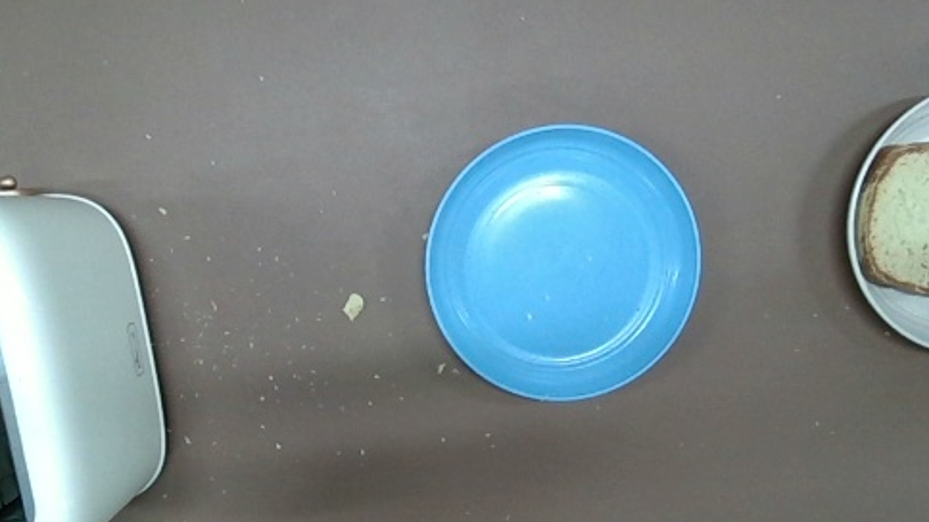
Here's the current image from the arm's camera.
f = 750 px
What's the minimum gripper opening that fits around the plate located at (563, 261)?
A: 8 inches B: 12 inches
A

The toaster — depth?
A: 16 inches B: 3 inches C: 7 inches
A

